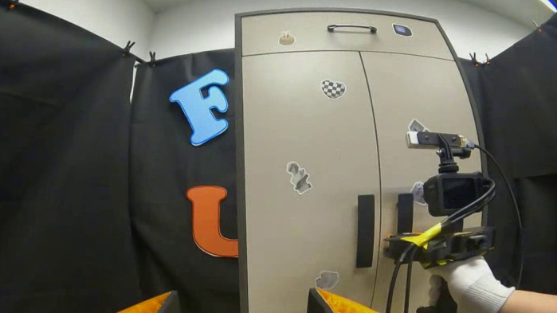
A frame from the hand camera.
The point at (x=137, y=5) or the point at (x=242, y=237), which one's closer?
point at (x=242, y=237)
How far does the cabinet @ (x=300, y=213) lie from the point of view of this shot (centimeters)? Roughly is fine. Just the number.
44
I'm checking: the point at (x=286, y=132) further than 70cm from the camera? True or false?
false
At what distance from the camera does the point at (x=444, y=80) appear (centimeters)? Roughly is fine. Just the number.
48
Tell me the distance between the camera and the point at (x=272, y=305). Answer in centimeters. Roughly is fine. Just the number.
42
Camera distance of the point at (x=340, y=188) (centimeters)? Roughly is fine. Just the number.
45
